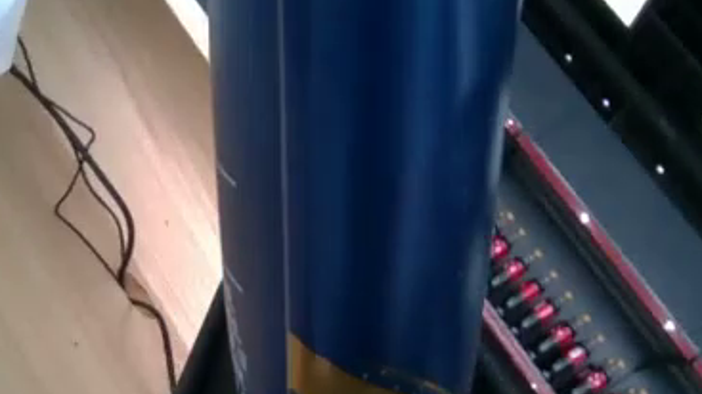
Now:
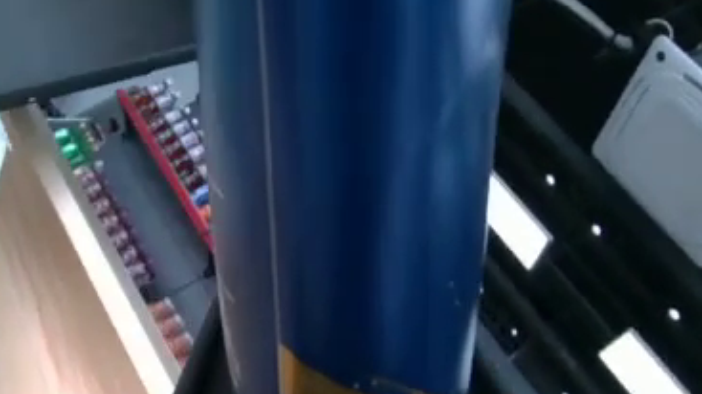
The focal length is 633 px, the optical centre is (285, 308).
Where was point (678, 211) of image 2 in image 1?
out of view
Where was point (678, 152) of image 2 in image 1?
out of view
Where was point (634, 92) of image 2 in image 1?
out of view
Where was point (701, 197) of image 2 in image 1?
out of view
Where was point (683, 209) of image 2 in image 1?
out of view
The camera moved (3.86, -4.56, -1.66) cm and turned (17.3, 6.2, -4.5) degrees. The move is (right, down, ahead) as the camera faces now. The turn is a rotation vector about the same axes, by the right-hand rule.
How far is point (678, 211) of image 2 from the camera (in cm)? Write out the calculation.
In image 1: out of view, so can't triangulate
Estimated depth ~ 266.0 cm
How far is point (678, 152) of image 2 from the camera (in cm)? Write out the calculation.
In image 1: out of view, so can't triangulate
Estimated depth ~ 249.4 cm
